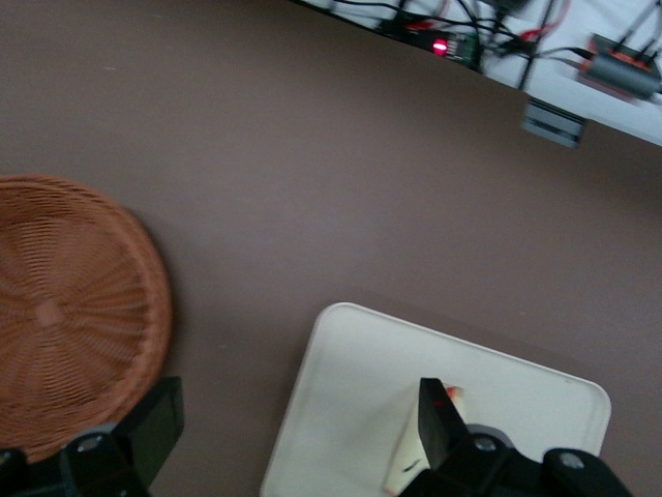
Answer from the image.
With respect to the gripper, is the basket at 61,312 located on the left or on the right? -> left
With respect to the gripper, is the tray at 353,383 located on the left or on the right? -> right
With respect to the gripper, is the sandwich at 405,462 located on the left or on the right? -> right
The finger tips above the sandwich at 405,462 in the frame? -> yes
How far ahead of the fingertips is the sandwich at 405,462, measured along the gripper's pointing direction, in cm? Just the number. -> 25.7
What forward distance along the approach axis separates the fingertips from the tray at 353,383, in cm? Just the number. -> 28.5
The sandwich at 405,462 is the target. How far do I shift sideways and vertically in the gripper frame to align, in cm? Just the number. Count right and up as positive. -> (9.6, -23.1)
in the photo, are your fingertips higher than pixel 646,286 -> no
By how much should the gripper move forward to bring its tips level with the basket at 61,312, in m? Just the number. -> 0.281
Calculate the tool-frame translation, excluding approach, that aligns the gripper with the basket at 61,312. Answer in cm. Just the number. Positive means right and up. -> (-29.3, -6.0)
